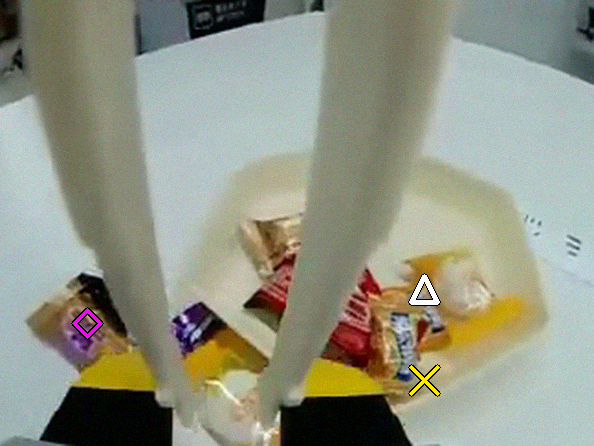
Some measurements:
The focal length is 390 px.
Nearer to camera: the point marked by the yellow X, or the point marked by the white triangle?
The point marked by the yellow X
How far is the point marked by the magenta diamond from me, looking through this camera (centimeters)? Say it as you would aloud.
Eighteen centimetres
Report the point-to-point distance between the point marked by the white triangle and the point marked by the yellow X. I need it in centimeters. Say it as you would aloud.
Five centimetres
